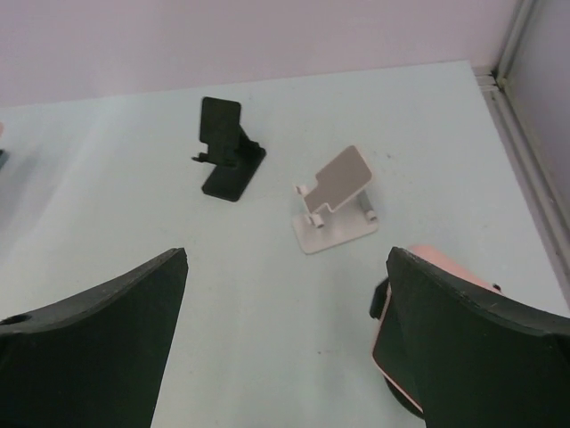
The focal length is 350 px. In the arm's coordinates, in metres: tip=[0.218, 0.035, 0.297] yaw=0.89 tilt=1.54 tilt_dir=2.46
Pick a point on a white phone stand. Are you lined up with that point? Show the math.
White phone stand: at (349, 218)
Where the gripper would land if it went straight down: (332, 390)
Offset right in the picture ≈ 0.041 m
Offset up in the picture ≈ 0.219 m
Picture right, in the arm's axes = (cos(yaw), sin(yaw)) = (cos(0.89), sin(0.89)) = (0.629, 0.777)
Picture up, in the arm's axes = (-sin(yaw), cos(yaw)) = (-0.777, 0.629)
Move = offset right * picture right + offset up * picture up = 0.041 * (0.629, 0.777) + 0.219 * (-0.777, 0.629) = (-0.144, 0.170) m
Target = tip + move = (0.218, 0.035) + (-0.144, 0.170) = (0.074, 0.205) m
Distance to move = sqrt((-0.144)^2 + 0.170^2) = 0.223 m
Lined up (within 0.02 m)? 0.223 >= 0.02, so no
